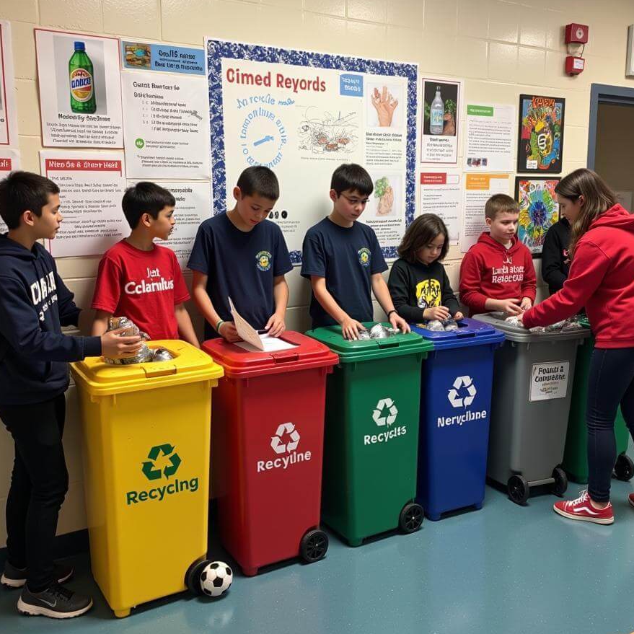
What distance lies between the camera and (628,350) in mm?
2813

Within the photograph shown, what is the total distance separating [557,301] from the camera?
287 cm

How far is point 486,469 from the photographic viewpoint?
337cm

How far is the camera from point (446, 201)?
11.9 ft

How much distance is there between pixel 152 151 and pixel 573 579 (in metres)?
2.54

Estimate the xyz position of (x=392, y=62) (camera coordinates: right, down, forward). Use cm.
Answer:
(40, -135, 331)

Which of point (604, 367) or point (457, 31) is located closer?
point (604, 367)

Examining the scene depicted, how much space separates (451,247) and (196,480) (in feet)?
6.74

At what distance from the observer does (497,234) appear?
11.9ft

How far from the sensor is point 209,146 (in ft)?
9.49

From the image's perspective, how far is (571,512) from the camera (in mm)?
3084

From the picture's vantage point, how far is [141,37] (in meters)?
2.67

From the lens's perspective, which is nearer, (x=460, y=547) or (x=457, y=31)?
(x=460, y=547)

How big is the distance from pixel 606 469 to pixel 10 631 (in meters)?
2.60

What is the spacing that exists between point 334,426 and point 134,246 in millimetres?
1172

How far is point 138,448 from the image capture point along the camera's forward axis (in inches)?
89.9

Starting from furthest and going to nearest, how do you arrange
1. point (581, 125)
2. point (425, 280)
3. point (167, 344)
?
point (581, 125) → point (425, 280) → point (167, 344)

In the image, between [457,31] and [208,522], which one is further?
[457,31]

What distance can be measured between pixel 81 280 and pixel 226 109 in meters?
1.01

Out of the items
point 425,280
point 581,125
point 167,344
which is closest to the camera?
point 167,344

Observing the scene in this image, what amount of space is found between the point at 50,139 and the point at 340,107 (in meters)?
1.41

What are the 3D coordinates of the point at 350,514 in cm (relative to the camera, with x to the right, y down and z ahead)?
(15, 88, 281)

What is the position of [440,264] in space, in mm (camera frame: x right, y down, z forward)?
(674, -288, 3430)
